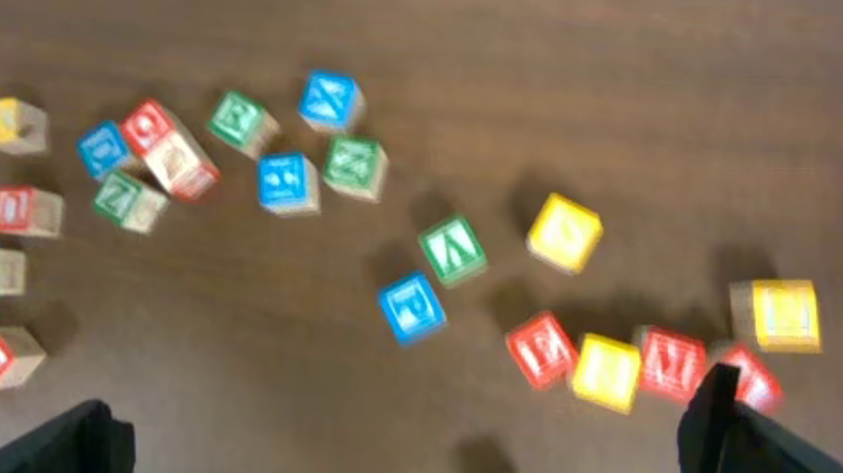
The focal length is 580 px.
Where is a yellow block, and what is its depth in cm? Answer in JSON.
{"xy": [606, 377], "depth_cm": 31.8}
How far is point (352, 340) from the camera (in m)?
0.374
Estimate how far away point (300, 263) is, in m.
0.387
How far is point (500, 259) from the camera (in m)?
0.366
